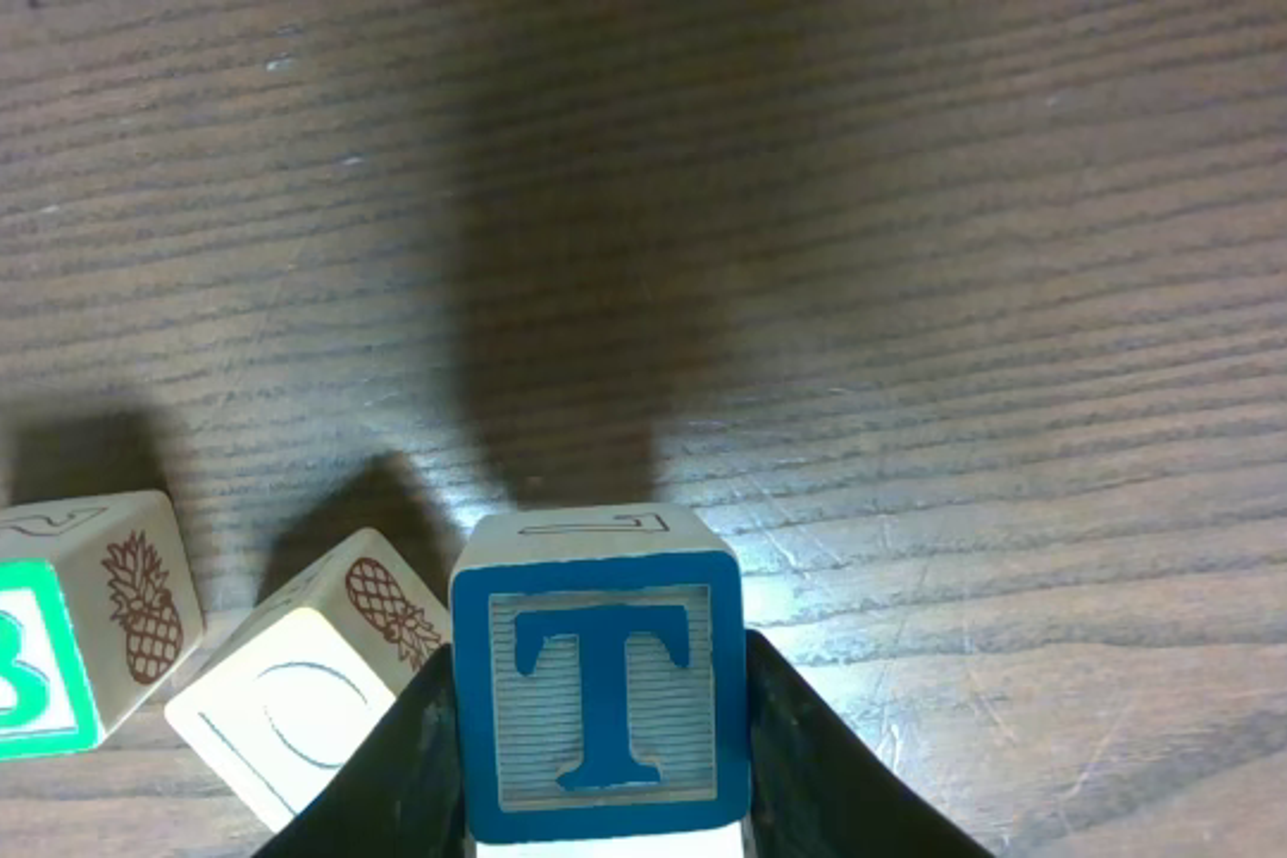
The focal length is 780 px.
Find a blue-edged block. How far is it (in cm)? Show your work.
Position in the image: (597, 592)
Edges: (455, 681), (743, 664)
Span in pixels = sqrt((743 - 455)**2 + (681 - 664)**2) = 289 px
Real span ~ 3.0 cm
Depth = focal length * real span / span in pixels = 780 * 3.0 / 289 = 8.1 cm
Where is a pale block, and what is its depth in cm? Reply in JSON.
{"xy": [284, 704], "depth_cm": 10.8}
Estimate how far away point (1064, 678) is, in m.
0.136
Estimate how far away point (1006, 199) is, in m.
0.118
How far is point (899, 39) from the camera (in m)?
0.114
